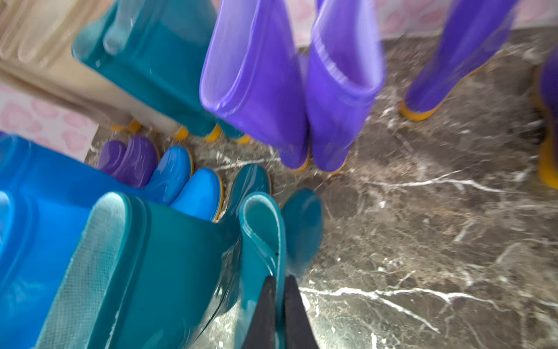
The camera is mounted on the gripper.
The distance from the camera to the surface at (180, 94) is 277 mm.
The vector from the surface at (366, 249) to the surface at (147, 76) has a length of 399 mm.
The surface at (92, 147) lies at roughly 595 mm from the camera.
